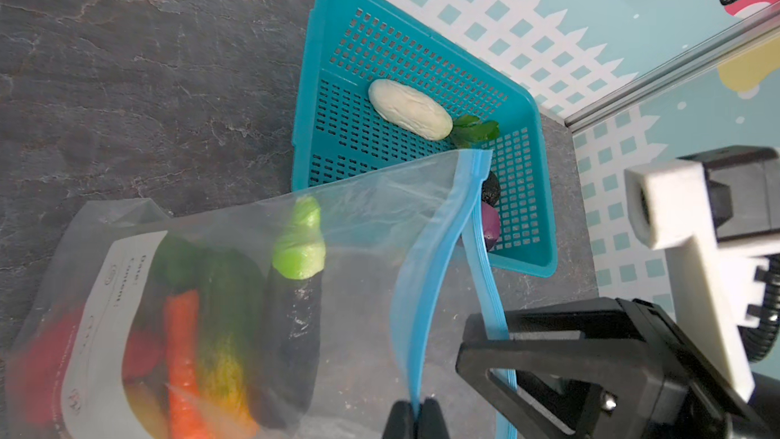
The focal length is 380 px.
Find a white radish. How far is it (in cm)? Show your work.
Pixel: (406, 108)
Endpoints: (369, 89), (452, 128)
Span in the image = √((452 - 369)² + (128 - 89)²) = 92 px
True span ≈ 12.6 cm
Distance from the camera = focal length · true span / span in the image = 380 · 12.6 / 92 = 52.0 cm
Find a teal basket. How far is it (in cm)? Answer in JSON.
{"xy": [368, 42], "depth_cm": 45.8}
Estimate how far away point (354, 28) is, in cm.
44.1
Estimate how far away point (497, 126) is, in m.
0.592
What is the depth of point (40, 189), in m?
0.290
